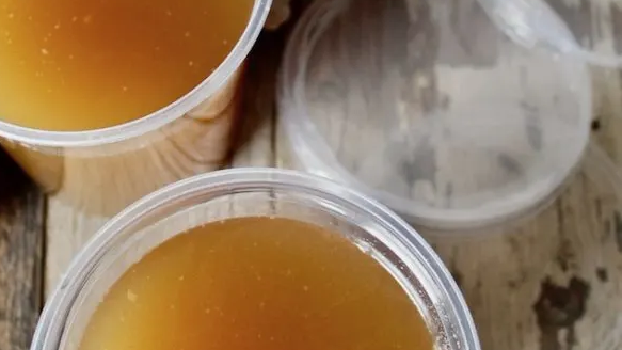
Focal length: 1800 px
Input: Depth reading at the clear plastic container seen at [212, 208]? No need to be exact. Say it as you would aloud.
Output: Fifty-four centimetres.
Input: How much farther away does the plastic lid seen at [434, 94] sit than the point at [236, 293]? No need to be exact. Say it as you would aloud.
Output: Eight centimetres.
Input: Camera distance of the point at [384, 259]? No need to be exact. Say it as you would aloud.
Output: Fifty-three centimetres.
Input: Where along the depth axis is the point at [363, 26], counting from the camera? No need to be exact. Say it as you would aloud.
Output: Sixty-one centimetres.
Input: Between the point at [363, 26] and the clear plastic container seen at [212, 208], what's the distance? No need to be exact. Say it as you would aloud.
Output: Eleven centimetres.
Input: How much is the distance from the plastic lid seen at [434, 94] to the point at [384, 259]? No need to be exact. Say it as you would aloud.
Output: Nine centimetres.
Input: Tell me how far into the scene the point at [584, 134] sits, measured from the camera. No need to be exact. Say it as you would aloud.
Output: Fifty-nine centimetres.
Input: What's the as-the-crow-flies distance from the point at [236, 293] to the point at [584, 134]? No need to be exact. Say it as you would aloud.
Output: Fourteen centimetres.
